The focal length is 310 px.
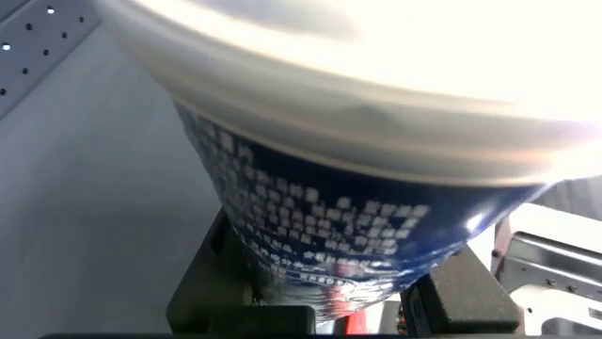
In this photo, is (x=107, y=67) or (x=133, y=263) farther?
(x=107, y=67)

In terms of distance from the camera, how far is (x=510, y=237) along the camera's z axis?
16.47 inches

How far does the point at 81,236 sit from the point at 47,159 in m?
0.07

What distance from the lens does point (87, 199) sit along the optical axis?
215 mm

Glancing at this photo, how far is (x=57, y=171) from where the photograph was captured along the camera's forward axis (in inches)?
8.70

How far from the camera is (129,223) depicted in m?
0.21

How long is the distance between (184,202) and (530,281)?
47.2 centimetres

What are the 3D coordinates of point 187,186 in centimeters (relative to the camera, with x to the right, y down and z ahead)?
(-8.4, 0.8, 22.9)

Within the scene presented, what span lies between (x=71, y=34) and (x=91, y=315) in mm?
250

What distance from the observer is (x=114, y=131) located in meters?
0.25

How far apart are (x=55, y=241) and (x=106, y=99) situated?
125 millimetres

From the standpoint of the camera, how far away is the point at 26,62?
0.25 metres

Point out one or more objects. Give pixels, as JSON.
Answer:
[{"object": "blue wall", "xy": [320, 226]}]

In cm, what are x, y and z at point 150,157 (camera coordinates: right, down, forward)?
(-11.6, -1.4, 23.7)

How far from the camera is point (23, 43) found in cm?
24.1

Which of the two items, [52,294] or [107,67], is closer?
[52,294]

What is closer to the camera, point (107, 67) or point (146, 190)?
point (146, 190)

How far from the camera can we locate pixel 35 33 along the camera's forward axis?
24.9 centimetres
